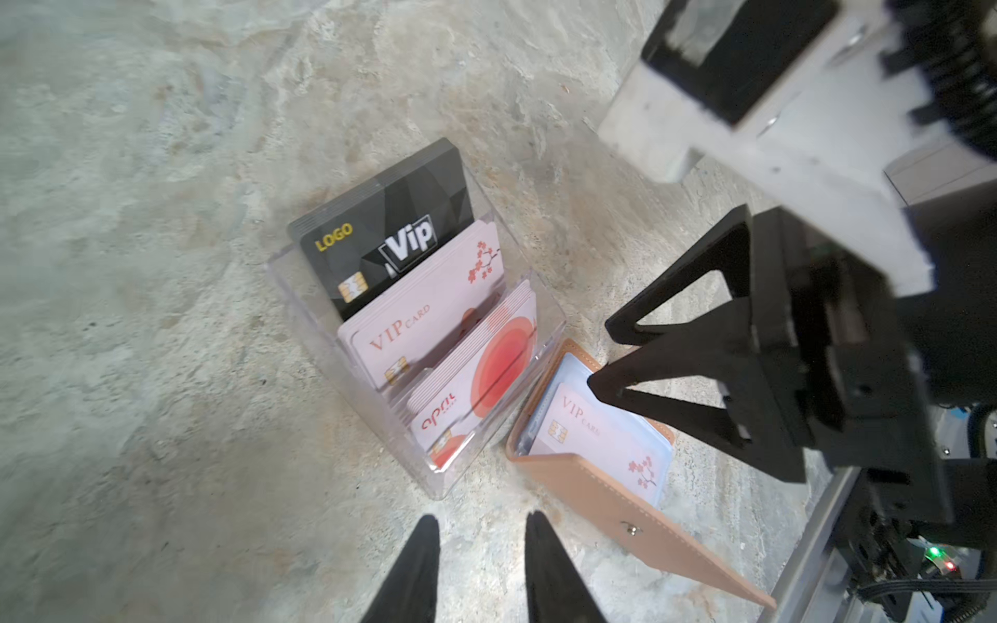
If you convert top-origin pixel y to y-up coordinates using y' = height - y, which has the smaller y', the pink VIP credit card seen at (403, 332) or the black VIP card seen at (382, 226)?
The pink VIP credit card.
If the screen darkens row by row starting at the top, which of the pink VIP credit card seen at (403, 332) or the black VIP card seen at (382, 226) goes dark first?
The black VIP card.
